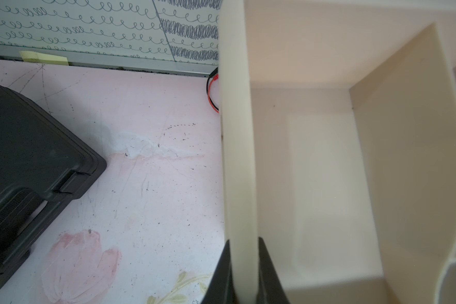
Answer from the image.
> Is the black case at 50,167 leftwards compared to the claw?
yes
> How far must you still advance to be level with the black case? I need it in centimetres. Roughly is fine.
roughly 14 centimetres
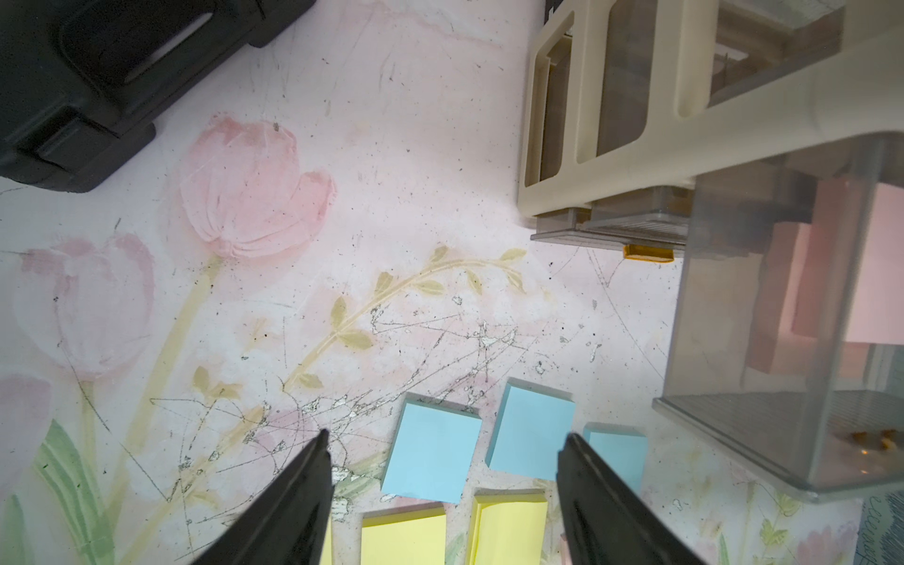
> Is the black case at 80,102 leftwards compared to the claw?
yes
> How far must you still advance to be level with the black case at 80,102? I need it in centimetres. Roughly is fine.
roughly 14 centimetres
